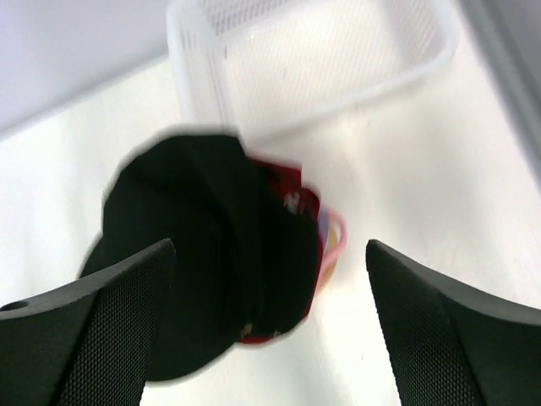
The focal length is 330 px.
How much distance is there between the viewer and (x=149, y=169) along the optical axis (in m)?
0.264

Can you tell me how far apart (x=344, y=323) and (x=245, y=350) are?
0.156 meters

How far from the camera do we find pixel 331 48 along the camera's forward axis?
1.737 feet

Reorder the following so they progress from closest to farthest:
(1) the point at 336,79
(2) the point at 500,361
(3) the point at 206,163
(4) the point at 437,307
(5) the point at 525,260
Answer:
(2) the point at 500,361 < (4) the point at 437,307 < (3) the point at 206,163 < (5) the point at 525,260 < (1) the point at 336,79

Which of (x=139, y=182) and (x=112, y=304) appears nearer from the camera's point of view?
(x=112, y=304)

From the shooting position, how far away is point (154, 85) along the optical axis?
2.089 ft

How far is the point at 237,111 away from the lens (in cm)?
56.3

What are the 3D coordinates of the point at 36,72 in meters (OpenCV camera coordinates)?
(-0.414, -0.228, 0.586)

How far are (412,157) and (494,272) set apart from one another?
184mm

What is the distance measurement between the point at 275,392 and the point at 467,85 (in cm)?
51.9

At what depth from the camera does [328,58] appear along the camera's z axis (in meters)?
0.528

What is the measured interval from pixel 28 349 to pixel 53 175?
0.744 metres

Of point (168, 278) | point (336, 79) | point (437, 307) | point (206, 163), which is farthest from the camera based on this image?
point (336, 79)

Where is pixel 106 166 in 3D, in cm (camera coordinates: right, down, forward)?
(-31.9, -6.8, 64.2)

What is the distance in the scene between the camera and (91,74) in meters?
0.620

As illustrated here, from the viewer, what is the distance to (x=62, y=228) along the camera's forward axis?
64.9 cm

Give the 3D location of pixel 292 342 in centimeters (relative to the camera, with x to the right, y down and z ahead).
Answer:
(3.1, 20.7, 48.1)

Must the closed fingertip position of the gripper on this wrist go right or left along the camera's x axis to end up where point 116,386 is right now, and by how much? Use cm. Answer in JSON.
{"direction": "left", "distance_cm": 4.3}

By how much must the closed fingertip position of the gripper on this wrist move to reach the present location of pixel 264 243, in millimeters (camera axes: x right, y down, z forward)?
(-4, 17, 124)

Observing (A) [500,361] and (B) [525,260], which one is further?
(B) [525,260]

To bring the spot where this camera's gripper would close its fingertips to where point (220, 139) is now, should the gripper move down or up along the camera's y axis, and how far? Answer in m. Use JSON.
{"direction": "up", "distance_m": 0.066}

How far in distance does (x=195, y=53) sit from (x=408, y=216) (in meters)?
0.412

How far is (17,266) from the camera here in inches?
26.39

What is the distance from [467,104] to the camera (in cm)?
45.7

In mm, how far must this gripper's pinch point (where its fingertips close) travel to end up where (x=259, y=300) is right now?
123

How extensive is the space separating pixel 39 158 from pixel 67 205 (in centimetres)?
13.8

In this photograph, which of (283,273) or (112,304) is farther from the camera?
(283,273)
